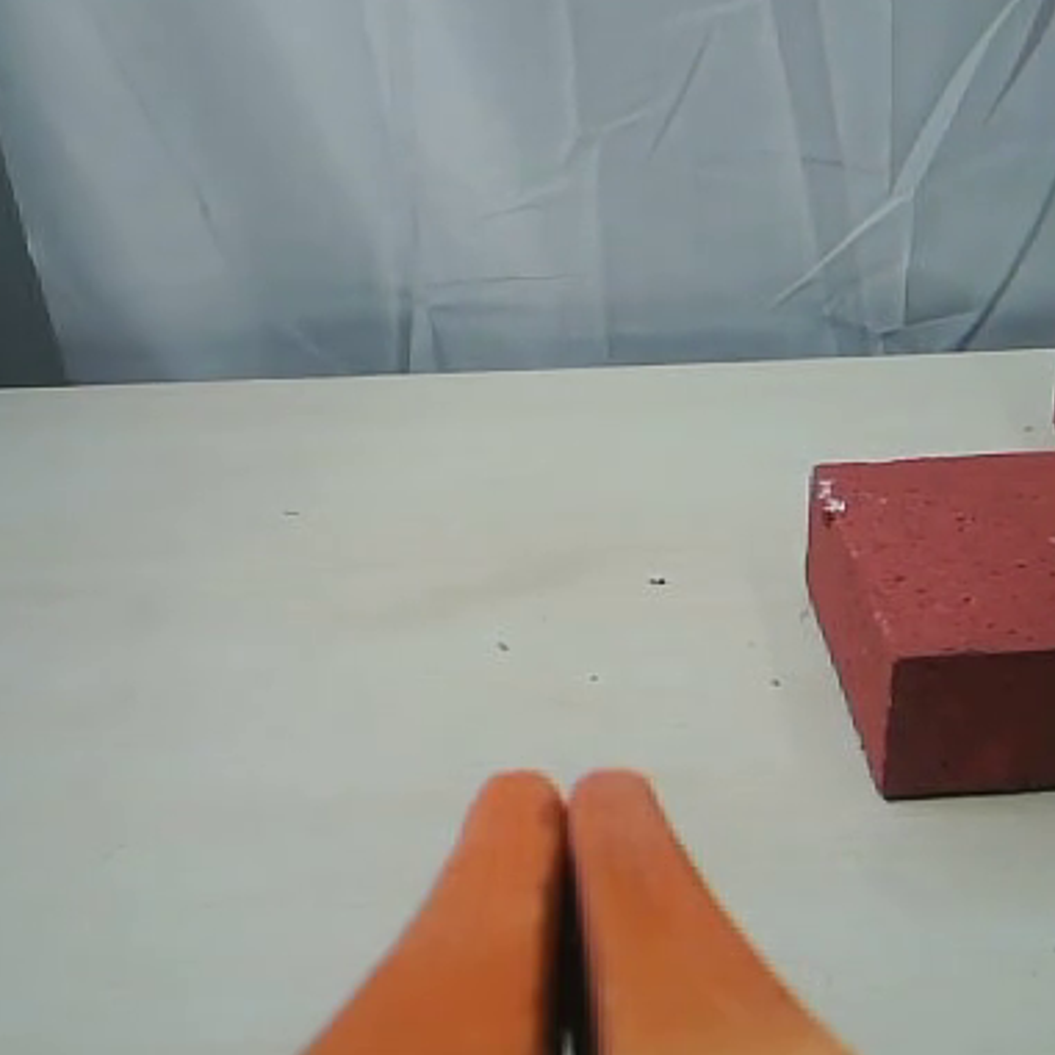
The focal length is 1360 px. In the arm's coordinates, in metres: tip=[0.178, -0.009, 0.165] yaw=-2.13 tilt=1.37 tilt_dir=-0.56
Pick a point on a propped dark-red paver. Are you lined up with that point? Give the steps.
Propped dark-red paver: pixel (1042, 618)
Spot straight below the gripper: below the picture
Error right in the picture ≈ 0.137 m
Error up in the picture ≈ 0.231 m
Picture right, in the arm's axes = (cos(yaw), sin(yaw)) = (cos(-2.13), sin(-2.13)) = (-0.531, -0.848)
Picture up, in the arm's axes = (-sin(yaw), cos(yaw)) = (0.848, -0.531)
Move = error right × picture right + error up × picture up = 0.137 × (-0.531, -0.848) + 0.231 × (0.848, -0.531) = (0.123, -0.239) m
Target = tip + move = (0.178, -0.009) + (0.123, -0.239) = (0.301, -0.248) m
Length of the move = √(0.123² + (-0.239)²) = 0.269 m
Lined up (within 0.02 m)? 0.269 ≥ 0.02, so no
